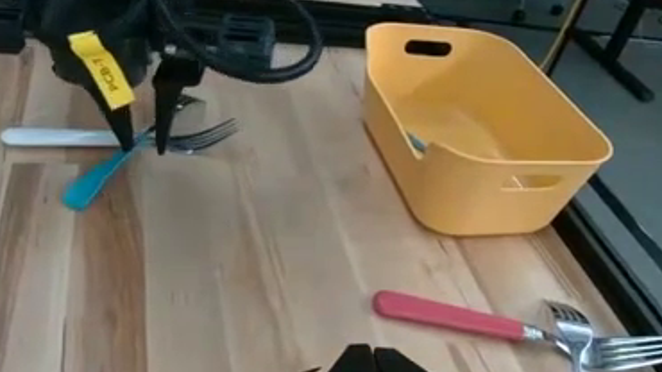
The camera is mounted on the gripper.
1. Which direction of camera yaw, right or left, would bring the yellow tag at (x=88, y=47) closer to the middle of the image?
left
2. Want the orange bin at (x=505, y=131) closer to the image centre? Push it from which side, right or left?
right
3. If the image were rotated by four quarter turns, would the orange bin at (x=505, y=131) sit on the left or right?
right
